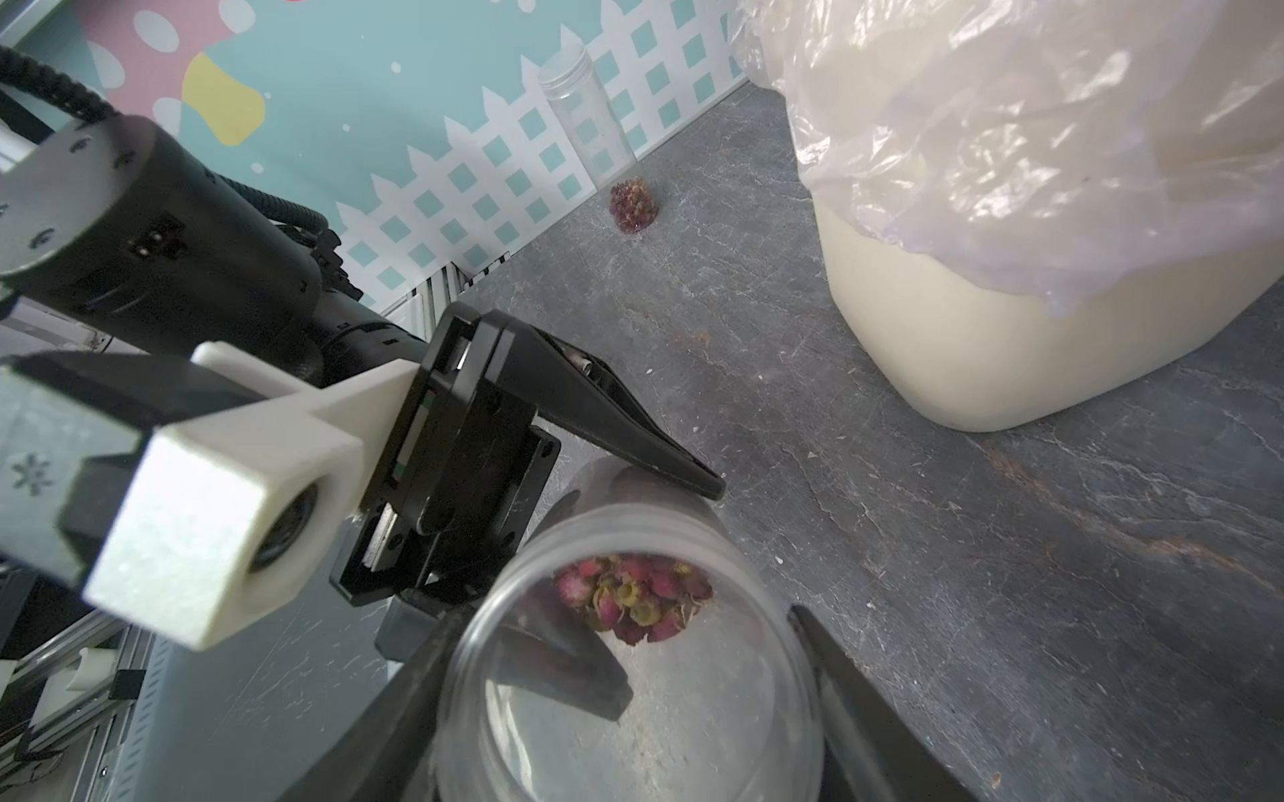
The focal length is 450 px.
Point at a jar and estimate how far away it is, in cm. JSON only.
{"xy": [572, 87], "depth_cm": 42.6}
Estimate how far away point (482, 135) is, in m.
0.60
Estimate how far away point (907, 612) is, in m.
0.27
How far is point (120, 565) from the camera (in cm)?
6.7
